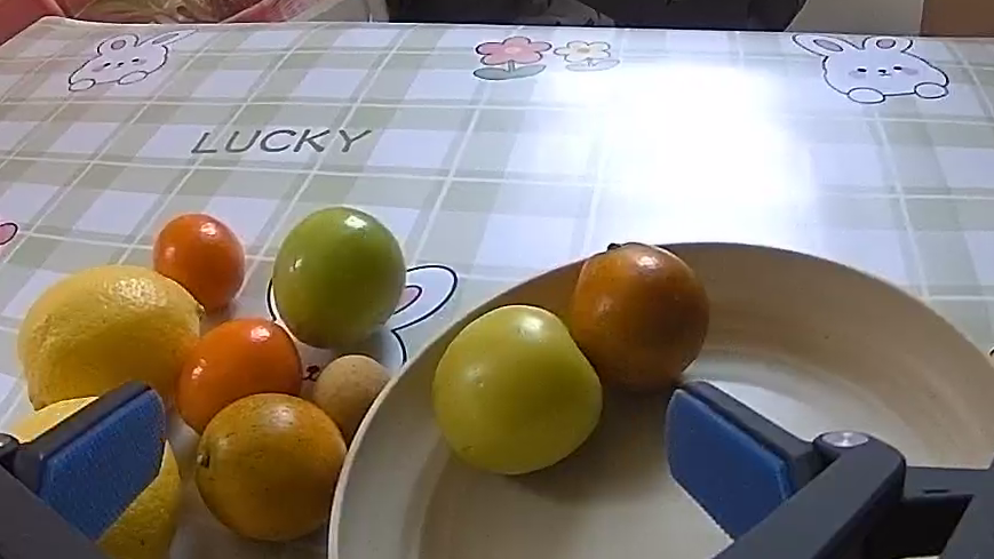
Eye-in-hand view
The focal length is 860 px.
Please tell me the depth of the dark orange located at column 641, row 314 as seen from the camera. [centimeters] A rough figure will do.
About 24cm.
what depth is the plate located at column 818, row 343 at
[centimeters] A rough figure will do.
I'd estimate 24cm.
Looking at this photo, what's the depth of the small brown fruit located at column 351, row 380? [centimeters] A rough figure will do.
25cm from the camera.
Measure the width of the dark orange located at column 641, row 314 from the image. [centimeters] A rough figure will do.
I'd put it at 4cm.
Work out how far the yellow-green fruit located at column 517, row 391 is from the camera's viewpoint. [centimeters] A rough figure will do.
Depth: 22cm.
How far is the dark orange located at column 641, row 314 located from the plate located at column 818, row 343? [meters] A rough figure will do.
approx 0.06m
